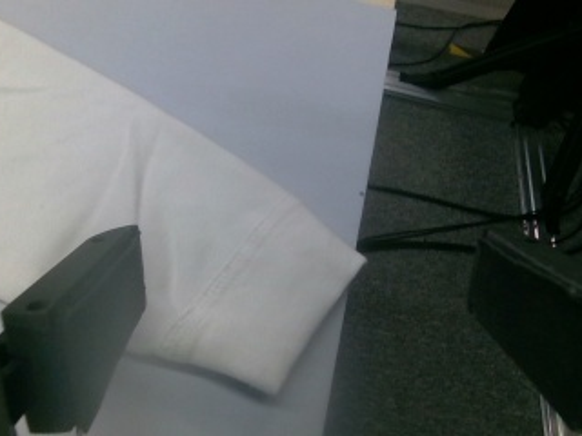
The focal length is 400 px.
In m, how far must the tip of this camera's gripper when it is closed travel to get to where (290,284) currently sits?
0.029

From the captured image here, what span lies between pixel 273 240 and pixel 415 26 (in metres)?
1.499

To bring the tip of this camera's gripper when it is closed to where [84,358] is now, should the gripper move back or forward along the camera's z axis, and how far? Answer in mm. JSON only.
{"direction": "back", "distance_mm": 45}

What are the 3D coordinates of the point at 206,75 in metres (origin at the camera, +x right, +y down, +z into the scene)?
(-0.040, -0.067, 0.182)

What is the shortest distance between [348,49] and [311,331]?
0.477ft

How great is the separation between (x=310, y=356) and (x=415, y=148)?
1051 mm

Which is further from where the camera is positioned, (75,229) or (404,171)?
(404,171)

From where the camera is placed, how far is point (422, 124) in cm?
114.2

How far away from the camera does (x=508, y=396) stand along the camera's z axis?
835 mm

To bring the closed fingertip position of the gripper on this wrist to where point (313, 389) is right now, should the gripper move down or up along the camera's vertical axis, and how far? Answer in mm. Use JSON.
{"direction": "down", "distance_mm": 48}

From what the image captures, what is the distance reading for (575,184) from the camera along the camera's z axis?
3.604ft

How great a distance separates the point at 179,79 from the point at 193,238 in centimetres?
8.3

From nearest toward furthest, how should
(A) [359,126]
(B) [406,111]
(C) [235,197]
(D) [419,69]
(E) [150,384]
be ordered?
(E) [150,384] < (C) [235,197] < (A) [359,126] < (B) [406,111] < (D) [419,69]

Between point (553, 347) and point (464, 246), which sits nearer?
point (553, 347)

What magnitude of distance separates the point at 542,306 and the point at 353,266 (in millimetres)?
76

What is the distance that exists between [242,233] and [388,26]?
150 millimetres

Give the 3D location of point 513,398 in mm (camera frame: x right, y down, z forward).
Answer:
(458, 373, 835)

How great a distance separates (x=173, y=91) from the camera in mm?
175

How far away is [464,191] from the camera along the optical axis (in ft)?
3.452

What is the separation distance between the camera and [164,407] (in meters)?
0.116

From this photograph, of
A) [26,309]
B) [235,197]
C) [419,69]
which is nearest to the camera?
[26,309]

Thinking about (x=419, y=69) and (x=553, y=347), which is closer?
(x=553, y=347)

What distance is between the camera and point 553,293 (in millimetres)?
72

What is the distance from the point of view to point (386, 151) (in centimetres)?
108.1

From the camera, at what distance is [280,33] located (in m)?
0.202

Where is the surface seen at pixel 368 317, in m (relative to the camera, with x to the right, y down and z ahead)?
(0.168, 0.218, 0.878)

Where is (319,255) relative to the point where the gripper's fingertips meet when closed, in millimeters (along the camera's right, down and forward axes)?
(7, 7, 34)
